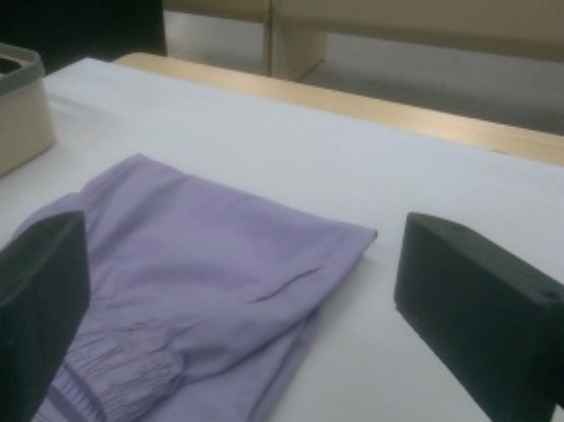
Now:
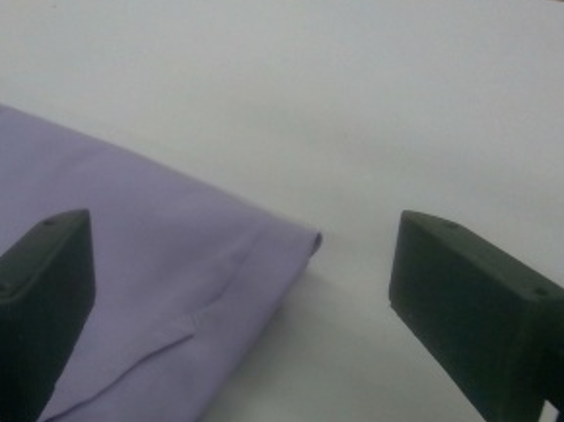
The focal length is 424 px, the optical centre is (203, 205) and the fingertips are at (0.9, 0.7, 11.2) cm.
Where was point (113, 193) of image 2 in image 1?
[256, 219]
